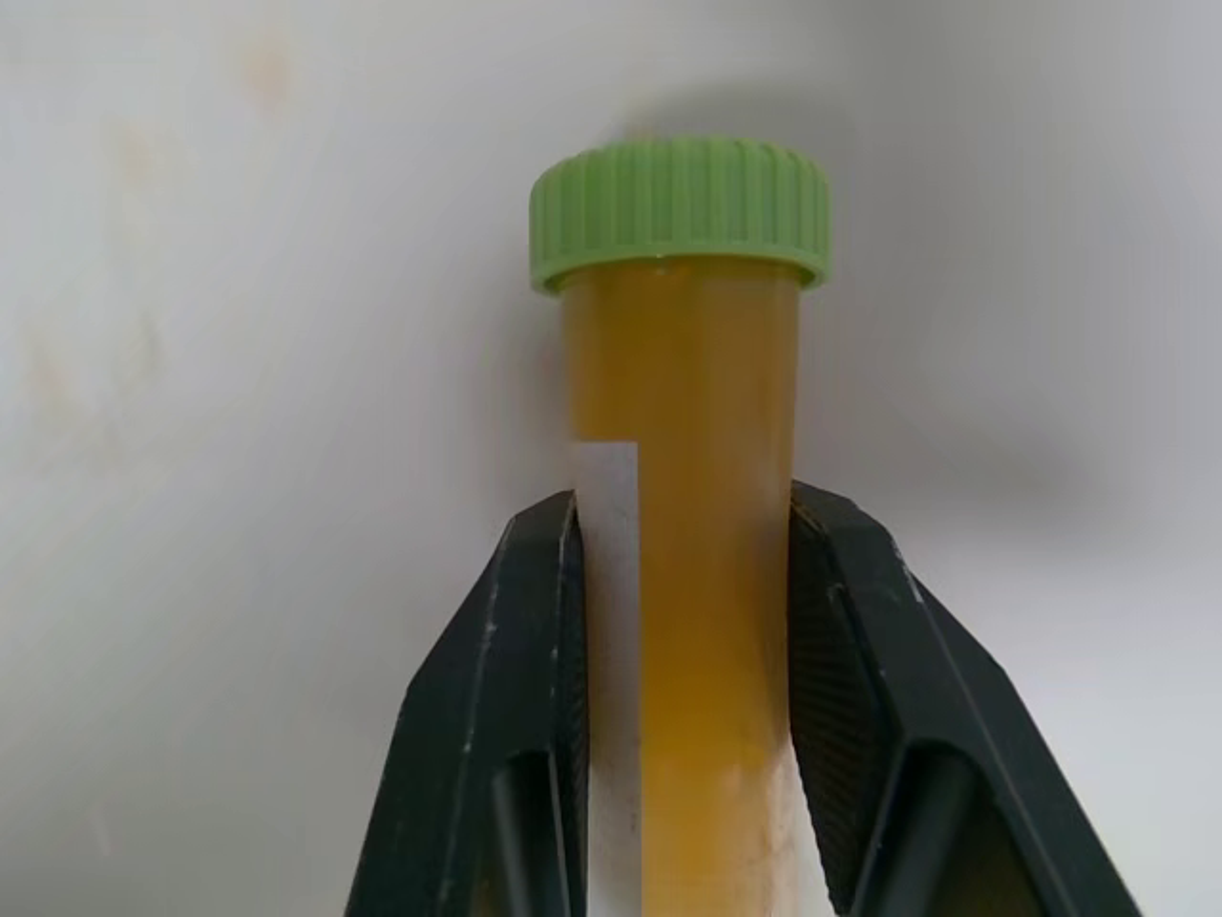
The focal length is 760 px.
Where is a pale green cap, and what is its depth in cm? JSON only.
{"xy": [684, 195], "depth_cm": 7.0}
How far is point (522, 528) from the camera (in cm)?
7.9
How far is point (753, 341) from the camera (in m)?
0.075
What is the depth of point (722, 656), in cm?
7.8
